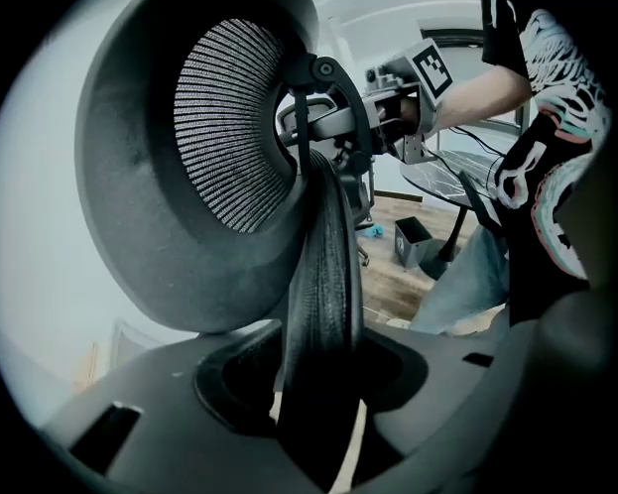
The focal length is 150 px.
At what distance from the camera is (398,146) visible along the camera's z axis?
0.168 m

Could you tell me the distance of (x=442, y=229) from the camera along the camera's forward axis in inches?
43.73

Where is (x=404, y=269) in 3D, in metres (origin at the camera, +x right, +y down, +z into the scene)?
(0.710, 0.169, 1.003)

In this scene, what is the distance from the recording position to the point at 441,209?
1271mm

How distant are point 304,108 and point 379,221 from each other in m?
1.472

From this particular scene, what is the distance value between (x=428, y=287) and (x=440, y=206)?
3.508 feet

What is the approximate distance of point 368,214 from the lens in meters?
0.866

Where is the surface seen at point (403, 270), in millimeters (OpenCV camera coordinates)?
(699, 175, 999)

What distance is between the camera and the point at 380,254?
1156 millimetres

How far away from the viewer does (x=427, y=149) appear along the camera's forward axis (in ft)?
0.533

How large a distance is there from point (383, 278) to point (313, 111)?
1.091 m

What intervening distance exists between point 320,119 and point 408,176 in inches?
25.28

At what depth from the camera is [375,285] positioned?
99.6 centimetres

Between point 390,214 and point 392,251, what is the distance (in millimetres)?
508

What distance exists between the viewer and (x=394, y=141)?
0.169 meters

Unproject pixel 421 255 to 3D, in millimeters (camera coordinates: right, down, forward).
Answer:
(783, 62, 903)

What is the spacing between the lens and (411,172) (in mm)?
600

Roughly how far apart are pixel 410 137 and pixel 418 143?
17 millimetres
